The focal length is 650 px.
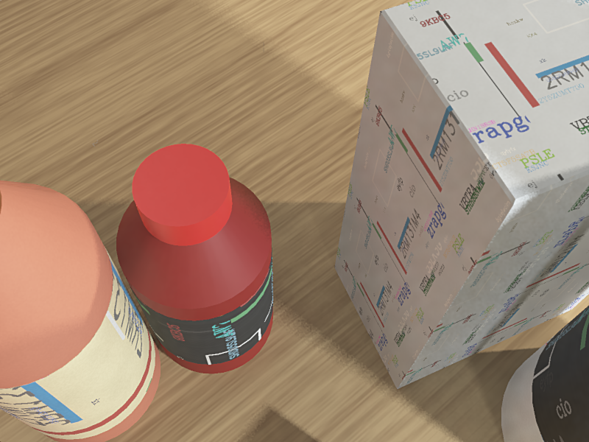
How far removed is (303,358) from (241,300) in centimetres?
7.7

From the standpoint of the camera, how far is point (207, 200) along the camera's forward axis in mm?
199

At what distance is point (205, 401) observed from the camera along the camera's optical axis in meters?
0.28

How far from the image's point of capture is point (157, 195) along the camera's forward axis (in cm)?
20.0

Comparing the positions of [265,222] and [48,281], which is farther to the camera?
[265,222]

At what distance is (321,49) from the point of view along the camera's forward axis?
1.259 feet

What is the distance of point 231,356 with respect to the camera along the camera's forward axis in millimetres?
275

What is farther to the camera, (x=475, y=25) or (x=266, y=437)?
(x=266, y=437)

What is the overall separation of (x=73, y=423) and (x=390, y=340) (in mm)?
128

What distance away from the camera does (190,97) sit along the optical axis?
0.36 meters

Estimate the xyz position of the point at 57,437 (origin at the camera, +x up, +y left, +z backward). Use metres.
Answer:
(-0.087, 0.095, -0.262)

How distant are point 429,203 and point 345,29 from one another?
23.3 centimetres

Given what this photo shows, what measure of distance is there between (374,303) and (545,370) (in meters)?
0.07

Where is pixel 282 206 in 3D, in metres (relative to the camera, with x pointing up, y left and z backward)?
(0.007, 0.006, -0.333)

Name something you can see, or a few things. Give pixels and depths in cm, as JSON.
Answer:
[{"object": "box", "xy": [469, 178], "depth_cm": 16.0}]

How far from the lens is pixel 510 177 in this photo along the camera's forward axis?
148 mm

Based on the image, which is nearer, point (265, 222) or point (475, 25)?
point (475, 25)

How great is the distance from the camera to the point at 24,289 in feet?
0.56
